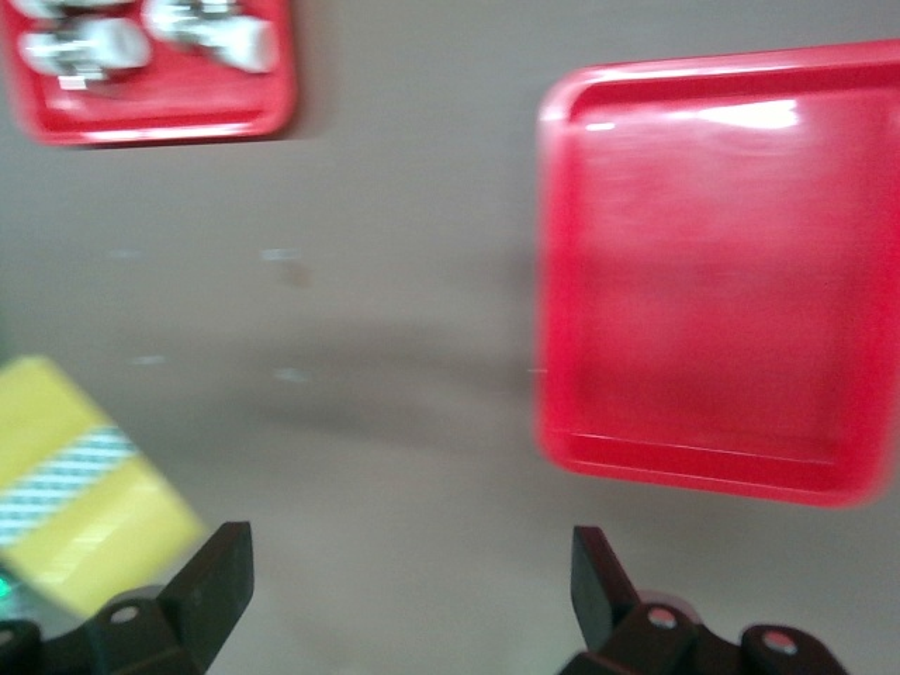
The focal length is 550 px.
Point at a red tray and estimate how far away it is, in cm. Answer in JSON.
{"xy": [720, 303], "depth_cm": 43.4}
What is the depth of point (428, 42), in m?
0.45
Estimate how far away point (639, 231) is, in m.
0.44
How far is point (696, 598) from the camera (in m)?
0.52
